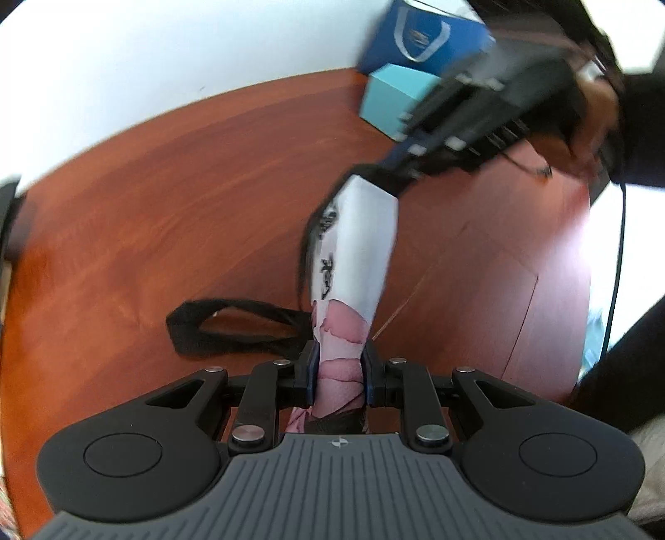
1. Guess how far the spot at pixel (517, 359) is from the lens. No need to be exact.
10 inches
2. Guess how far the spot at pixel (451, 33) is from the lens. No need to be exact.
17 inches
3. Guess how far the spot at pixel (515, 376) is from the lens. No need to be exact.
10 inches
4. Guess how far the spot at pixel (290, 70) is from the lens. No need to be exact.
21 inches
